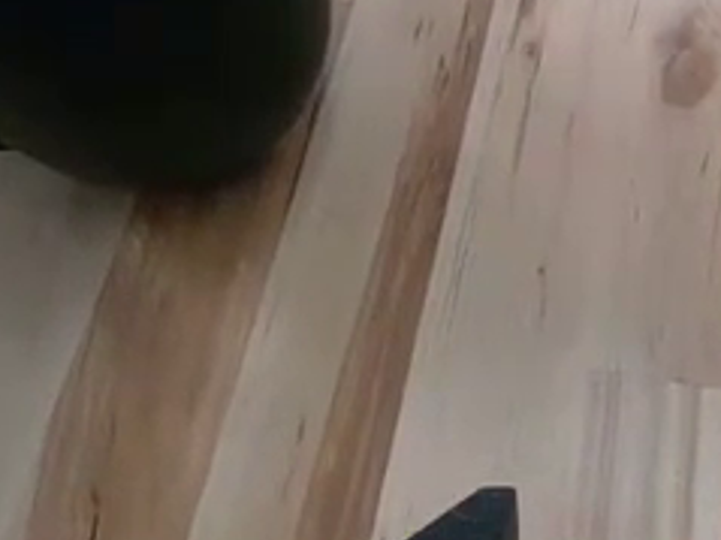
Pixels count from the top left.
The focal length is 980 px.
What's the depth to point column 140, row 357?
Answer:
Approx. 11 inches
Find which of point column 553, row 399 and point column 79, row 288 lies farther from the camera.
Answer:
Point column 79, row 288
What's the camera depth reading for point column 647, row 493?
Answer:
Approx. 9 inches
